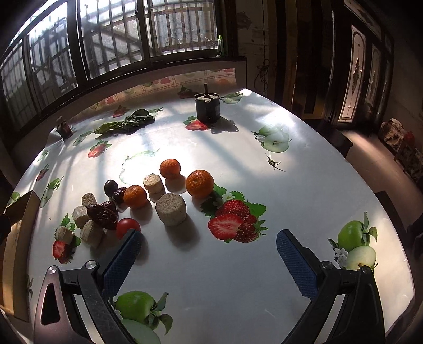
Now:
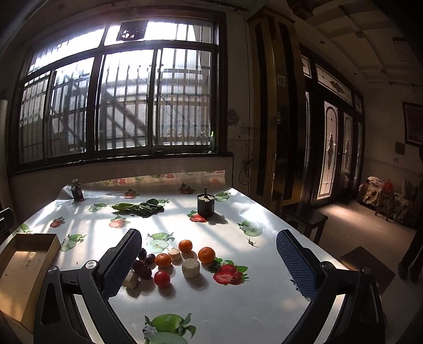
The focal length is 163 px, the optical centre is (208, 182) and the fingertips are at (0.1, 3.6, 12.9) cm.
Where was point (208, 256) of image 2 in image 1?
[201, 187]
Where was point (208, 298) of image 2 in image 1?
[196, 268]
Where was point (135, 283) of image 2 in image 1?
[99, 237]
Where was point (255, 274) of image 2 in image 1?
[277, 221]
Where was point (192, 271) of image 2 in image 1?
[170, 217]
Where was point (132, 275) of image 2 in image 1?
[91, 227]
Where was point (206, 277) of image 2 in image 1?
[197, 225]
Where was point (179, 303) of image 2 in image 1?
[153, 272]
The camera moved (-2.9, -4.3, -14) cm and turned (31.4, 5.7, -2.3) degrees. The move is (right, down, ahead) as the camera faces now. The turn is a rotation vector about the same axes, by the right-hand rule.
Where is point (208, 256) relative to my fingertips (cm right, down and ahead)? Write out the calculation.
Same point in image 1: (201, 187)
Lens distortion: too large to triangulate
Estimated depth ≈ 30.2 cm
Right of the camera ≈ 0.0 cm
Down from the camera ≈ 14.8 cm
From the fingertips = (right, down, depth) - fingertips = (0.0, 14.8, 30.2) - (0.1, 3.6, 12.9) = (-0.1, 11.2, 17.3) cm
Would closing now pinch that exact spot? no
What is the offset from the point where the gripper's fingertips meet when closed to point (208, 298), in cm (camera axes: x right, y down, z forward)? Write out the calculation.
Same point in image 1: (196, 268)
Lens distortion: too large to triangulate
Estimated depth ≈ 22.1 cm
Right of the camera ≈ -0.1 cm
Down from the camera ≈ 19.4 cm
From the fingertips = (right, down, depth) - fingertips = (-0.1, 19.4, 22.1) - (0.1, 3.6, 12.9) = (-0.2, 15.8, 9.2) cm
Would closing now pinch that exact spot? no
